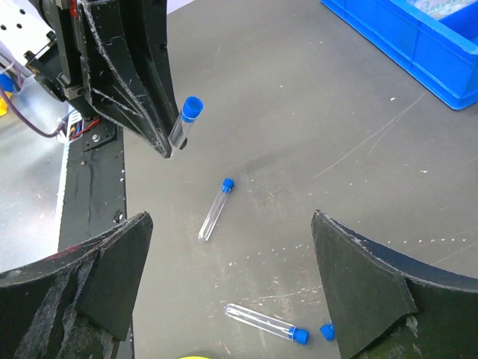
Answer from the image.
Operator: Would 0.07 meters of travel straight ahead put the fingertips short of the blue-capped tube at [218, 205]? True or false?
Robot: True.
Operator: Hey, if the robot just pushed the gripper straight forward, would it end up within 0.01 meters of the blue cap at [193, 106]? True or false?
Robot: False.
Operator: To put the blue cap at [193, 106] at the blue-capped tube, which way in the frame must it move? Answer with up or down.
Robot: Down.
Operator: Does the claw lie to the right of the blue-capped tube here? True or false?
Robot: True.
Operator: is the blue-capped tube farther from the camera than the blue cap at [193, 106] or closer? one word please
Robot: Farther.
